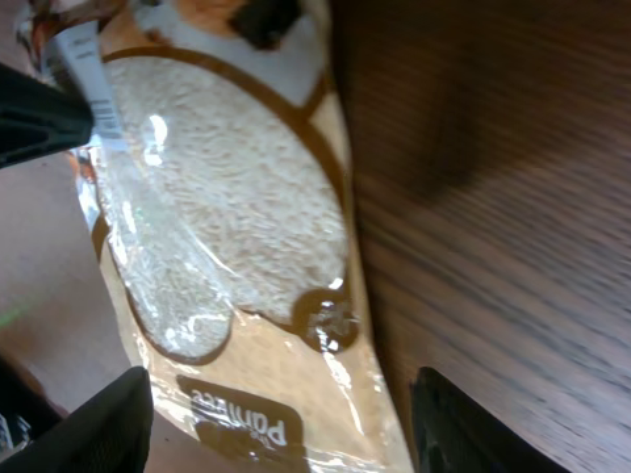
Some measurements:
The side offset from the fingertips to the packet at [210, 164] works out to 2.1 centimetres left.
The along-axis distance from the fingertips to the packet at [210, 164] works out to 5.8 centimetres.
